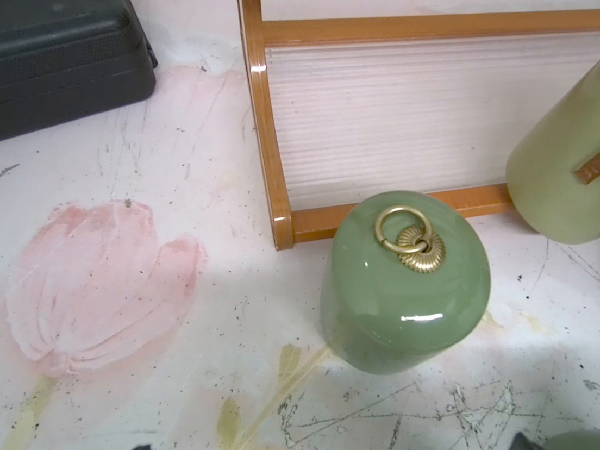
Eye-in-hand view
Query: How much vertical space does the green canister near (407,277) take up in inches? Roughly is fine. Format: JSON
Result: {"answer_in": 4}
